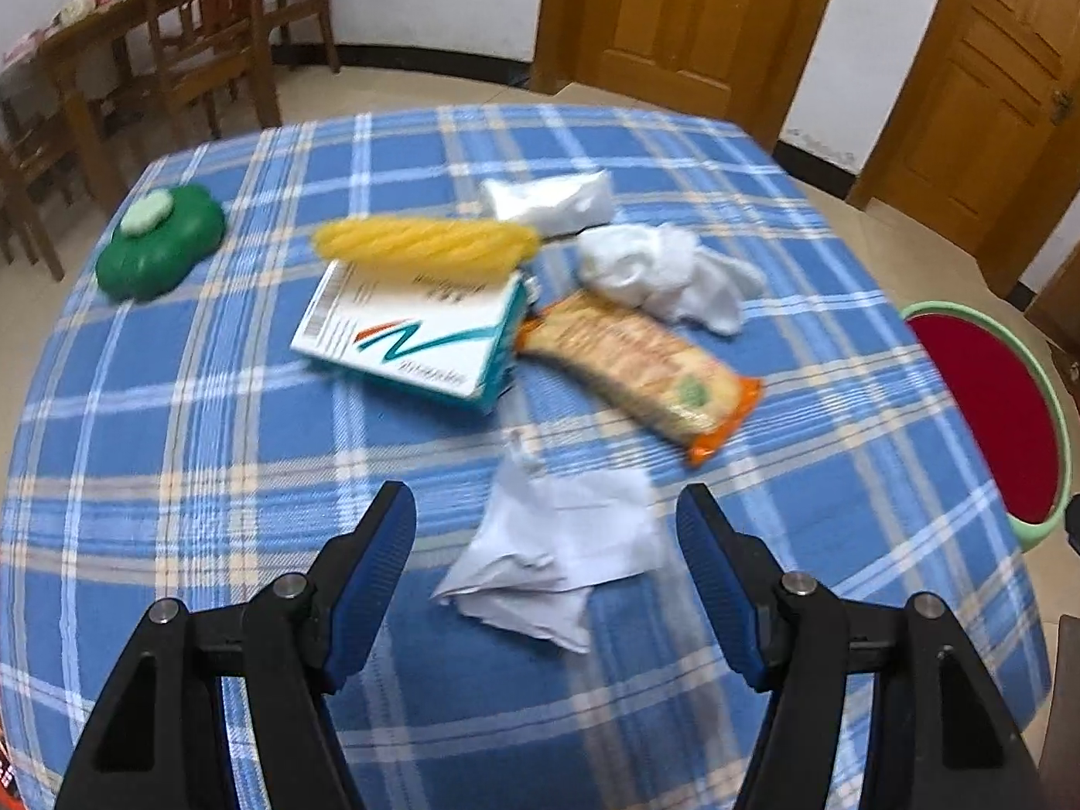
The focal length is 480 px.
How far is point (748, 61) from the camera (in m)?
1.449
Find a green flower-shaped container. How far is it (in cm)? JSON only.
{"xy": [161, 242], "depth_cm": 19.3}
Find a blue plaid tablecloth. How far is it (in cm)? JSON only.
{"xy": [171, 443], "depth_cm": 15.7}
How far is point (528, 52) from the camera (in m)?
1.576
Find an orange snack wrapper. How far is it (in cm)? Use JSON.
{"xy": [639, 374], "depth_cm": 18.0}
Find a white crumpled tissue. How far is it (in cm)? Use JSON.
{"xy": [666, 277], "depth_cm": 19.6}
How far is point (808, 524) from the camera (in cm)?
17.0
